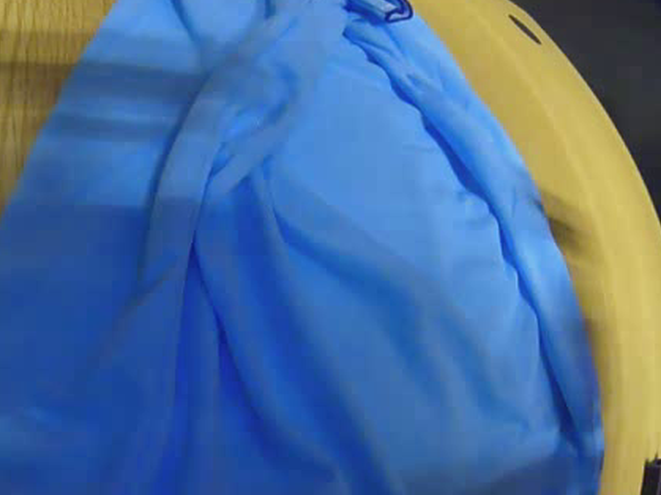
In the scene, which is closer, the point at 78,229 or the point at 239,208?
the point at 78,229

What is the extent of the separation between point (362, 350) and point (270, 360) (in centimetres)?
3.6

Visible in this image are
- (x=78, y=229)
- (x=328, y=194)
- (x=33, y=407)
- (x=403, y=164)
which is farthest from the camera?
(x=403, y=164)

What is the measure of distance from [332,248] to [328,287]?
0.015 m

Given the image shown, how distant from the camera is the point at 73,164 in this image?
0.138m

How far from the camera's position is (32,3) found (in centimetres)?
16.4

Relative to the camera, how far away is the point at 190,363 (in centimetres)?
13.0

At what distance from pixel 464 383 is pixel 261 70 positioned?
0.498ft

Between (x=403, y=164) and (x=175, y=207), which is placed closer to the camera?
(x=175, y=207)

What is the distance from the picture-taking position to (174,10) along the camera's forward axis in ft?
0.639

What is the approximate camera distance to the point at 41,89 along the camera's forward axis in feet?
0.479

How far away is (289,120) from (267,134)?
15 millimetres

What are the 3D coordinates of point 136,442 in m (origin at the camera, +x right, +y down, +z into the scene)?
(-0.047, 0.055, 0.110)

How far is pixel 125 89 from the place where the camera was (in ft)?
0.530

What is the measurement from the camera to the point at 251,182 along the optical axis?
0.164m

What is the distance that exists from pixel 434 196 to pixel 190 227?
4.69 inches

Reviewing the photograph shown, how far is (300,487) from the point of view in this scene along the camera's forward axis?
0.136m

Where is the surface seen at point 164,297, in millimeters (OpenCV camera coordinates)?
(-45, 15, 130)

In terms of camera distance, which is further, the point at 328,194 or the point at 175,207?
the point at 328,194

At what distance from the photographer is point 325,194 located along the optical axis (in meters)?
0.182

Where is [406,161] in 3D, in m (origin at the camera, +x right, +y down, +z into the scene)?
(0.036, -0.043, 0.220)

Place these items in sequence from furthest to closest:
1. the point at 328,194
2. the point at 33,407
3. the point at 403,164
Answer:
the point at 403,164
the point at 328,194
the point at 33,407

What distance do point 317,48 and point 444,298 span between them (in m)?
0.129
